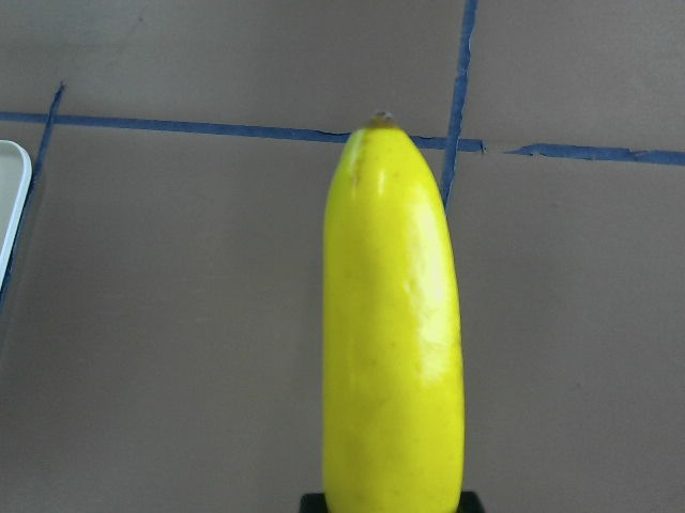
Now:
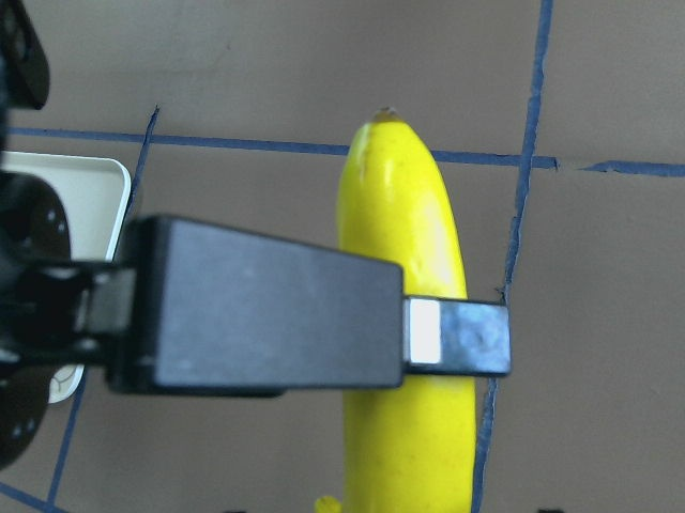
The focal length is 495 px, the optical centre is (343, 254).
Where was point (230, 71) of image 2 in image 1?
[142, 45]
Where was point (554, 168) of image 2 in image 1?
[480, 151]
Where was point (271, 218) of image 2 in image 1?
[185, 205]
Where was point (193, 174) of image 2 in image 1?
[101, 158]
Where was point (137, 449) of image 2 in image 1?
[39, 461]
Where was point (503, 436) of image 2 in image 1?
hidden
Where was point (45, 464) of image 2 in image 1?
out of view
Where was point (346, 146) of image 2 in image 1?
[266, 128]
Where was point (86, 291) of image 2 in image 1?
moved
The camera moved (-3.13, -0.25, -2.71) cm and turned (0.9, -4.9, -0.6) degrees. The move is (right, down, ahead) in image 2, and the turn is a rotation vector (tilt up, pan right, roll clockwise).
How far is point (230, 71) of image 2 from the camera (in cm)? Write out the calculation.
In image 1: (142, 45)
Lens distortion: small
Without the rotation = (142, 45) rotated by (-0.9, 4.9, 0.6) degrees = (193, 58)
Disparity in x = 193 - 230 = -37 px
Pixels from centre = 193 - 343 = -150 px
Depth = (focal length * move right - pixels from centre * move ahead) / disparity = (495 * (-3.13) - (-150) * (-2.71)) / (-37) = (-1549.35 - 406.5) / (-37) = -1955.85 / (-37) = 52.9 cm
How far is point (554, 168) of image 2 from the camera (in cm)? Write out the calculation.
In image 1: (480, 151)
Lens distortion: small
Without the rotation = (480, 151) rotated by (-0.9, 4.9, 0.6) degrees = (527, 158)
Disparity in x = 527 - 554 = -27 px
Pixels from centre = 527 - 343 = 184 px
Depth = (focal length * move right - pixels from centre * move ahead) / disparity = (495 * (-3.13) - 184 * (-2.71)) / (-27) = (-1549.35 - (-498.64)) / (-27) = -1050.71 / (-27) = 38.9 cm
